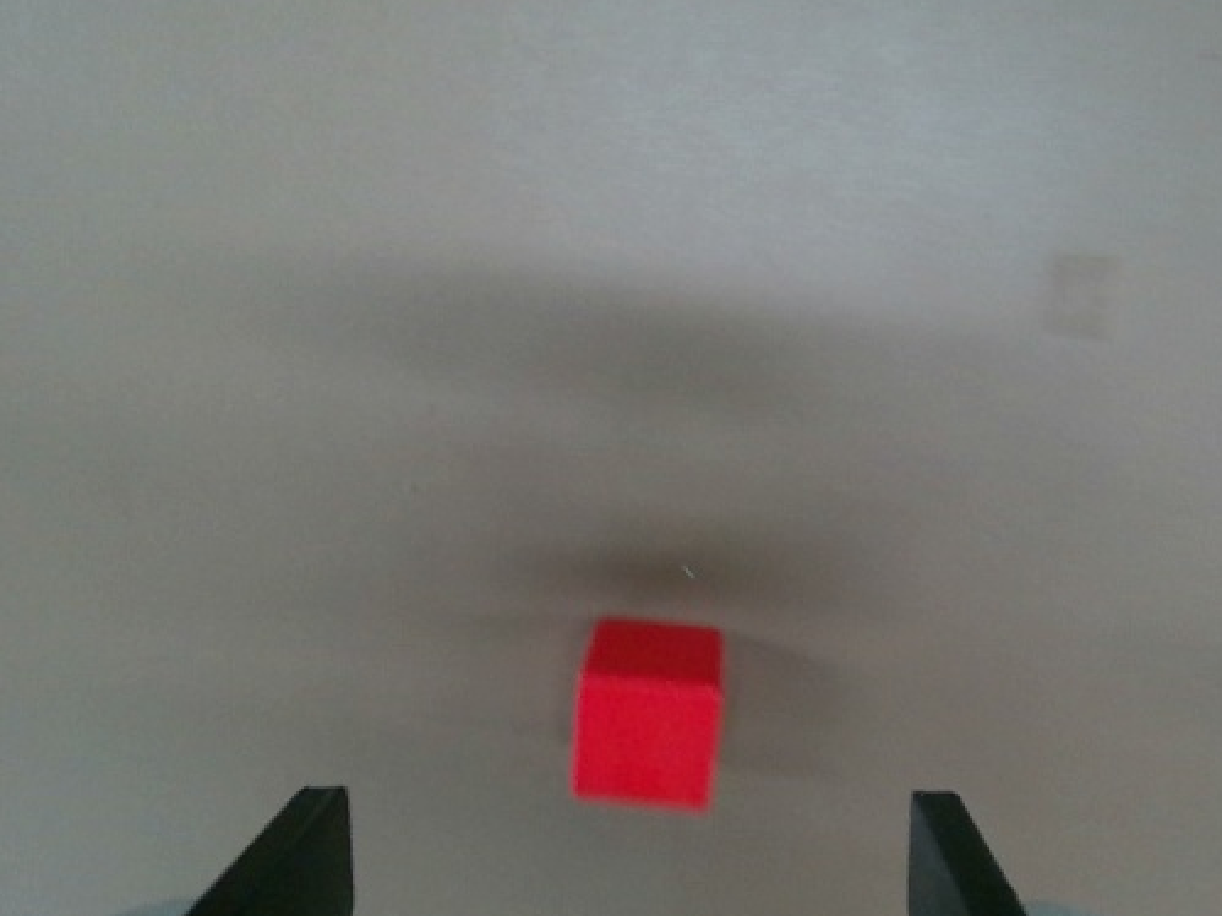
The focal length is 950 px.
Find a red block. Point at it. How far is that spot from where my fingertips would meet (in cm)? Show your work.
Where the fingertips would meet: at (633, 812), depth ≈ 16.4 cm
Red block: at (650, 689), depth ≈ 32.3 cm
Ahead = object depth - fingertip depth = 32.3 - 16.4 = 15.9 cm
Right of the fingertips ≈ -0.4 cm
Down from the fingertips ≈ 1.8 cm
Straight-line distance = sqrt(ahead^2 + right^2 + down^2) = sqrt(15.9^2 + (-0.4)^2 + 1.8^2) = 16.0 cm
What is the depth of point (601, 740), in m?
0.328
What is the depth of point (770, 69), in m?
0.316
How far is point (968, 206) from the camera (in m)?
0.326
